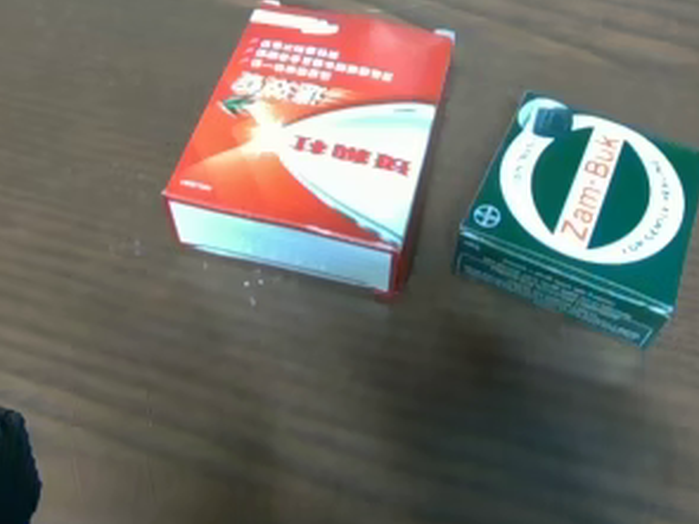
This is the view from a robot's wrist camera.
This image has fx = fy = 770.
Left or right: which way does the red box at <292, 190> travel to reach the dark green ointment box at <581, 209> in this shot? Right.
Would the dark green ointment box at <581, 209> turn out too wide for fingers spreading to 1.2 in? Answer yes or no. Yes.
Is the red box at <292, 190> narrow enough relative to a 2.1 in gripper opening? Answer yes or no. No.
